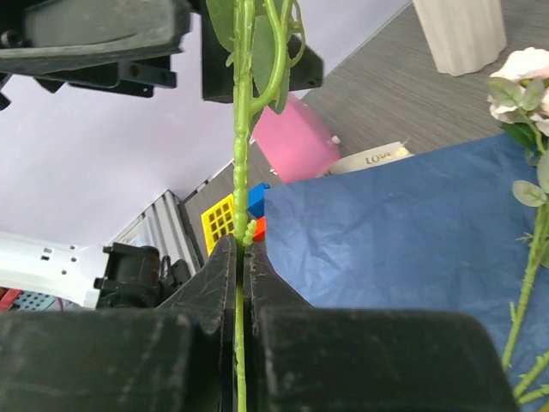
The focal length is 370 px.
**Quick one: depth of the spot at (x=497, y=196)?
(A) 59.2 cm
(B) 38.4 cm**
B

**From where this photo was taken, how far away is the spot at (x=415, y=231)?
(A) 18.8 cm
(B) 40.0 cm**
B

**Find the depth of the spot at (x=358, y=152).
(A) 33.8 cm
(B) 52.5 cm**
B

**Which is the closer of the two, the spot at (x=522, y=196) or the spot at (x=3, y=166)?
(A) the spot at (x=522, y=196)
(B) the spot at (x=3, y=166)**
A

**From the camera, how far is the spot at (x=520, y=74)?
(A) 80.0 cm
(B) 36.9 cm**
B

